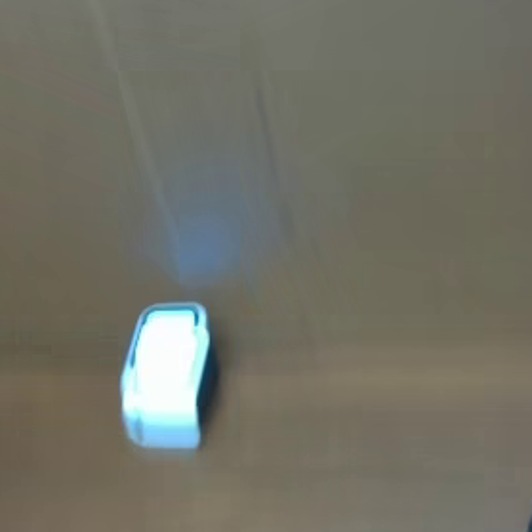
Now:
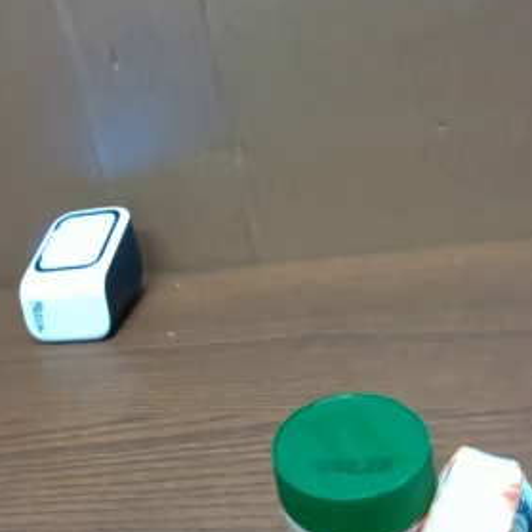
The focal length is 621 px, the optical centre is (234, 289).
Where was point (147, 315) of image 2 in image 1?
[227, 421]
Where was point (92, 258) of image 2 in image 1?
[182, 381]
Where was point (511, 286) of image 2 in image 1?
out of view
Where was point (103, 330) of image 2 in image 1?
[195, 444]
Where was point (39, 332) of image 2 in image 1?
[138, 441]
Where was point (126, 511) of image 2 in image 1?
out of view
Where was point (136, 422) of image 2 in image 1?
out of view
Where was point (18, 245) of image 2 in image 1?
[104, 335]
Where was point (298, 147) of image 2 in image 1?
[356, 279]
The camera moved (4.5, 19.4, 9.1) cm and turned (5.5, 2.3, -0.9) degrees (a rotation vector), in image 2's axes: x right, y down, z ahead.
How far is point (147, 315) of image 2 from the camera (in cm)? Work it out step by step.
Same point in image 1: (227, 421)
Lens distortion: small
Without the rotation = (227, 421) rotated by (-5.5, -2.3, 0.9) degrees = (199, 485)
Disparity in y = 485 - 315 = 170 px
Pixels from centre = 485 - 289 = 196 px
Depth = (focal length · move down - pixels from centre · move ahead) / disparity = (621 · 19.4 - 196 · 9.1) / 170 = (12047.4 - 1783.6) / 170 = 10263.8 / 170 = 60.4 cm
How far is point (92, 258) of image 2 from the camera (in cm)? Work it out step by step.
Same point in image 1: (182, 381)
Lens distortion: small
Without the rotation = (182, 381) rotated by (-5.5, -2.3, 0.9) degrees = (154, 442)
Disparity in y = 442 - 258 = 184 px
Pixels from centre = 442 - 289 = 153 px
Depth = (focal length · move down - pixels from centre · move ahead) / disparity = (621 · 19.4 - 153 · 9.1) / 184 = (12047.4 - 1392.3) / 184 = 10655.1 / 184 = 57.9 cm
